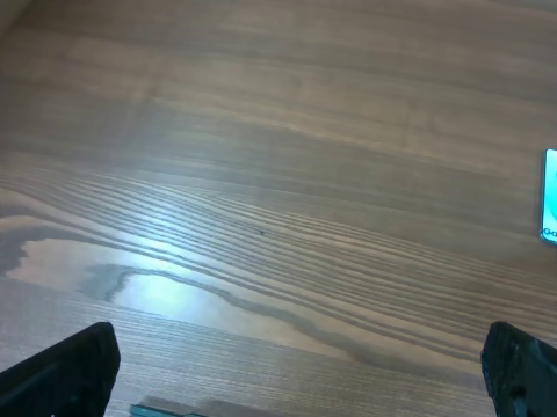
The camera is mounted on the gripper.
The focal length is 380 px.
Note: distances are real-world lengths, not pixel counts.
Measure the straight-line distance from the point at (240, 350) to the point at (20, 35). 59.7 centimeters
Need depth of the point at (449, 284) from the camera. 42.1 centimeters
Looking at this photo, what's the depth of the point at (497, 343)? 8.7 centimeters
which one is more distant the point at (34, 387) or the point at (240, 350) the point at (240, 350)
Range to the point at (165, 71)? 57.5 centimeters
Given the point at (108, 316) and the point at (20, 35), return the one closer to the camera. the point at (108, 316)
